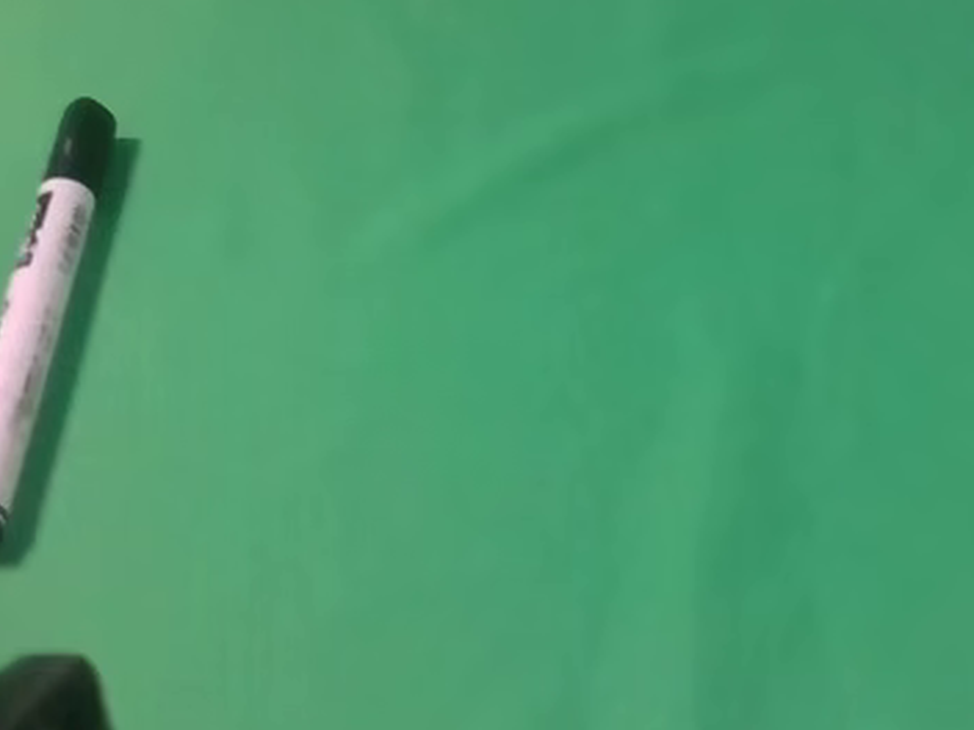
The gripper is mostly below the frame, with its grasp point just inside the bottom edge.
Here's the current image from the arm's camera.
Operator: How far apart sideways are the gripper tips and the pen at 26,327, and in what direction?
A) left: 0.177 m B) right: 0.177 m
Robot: A
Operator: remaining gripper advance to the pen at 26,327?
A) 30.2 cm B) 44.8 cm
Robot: A
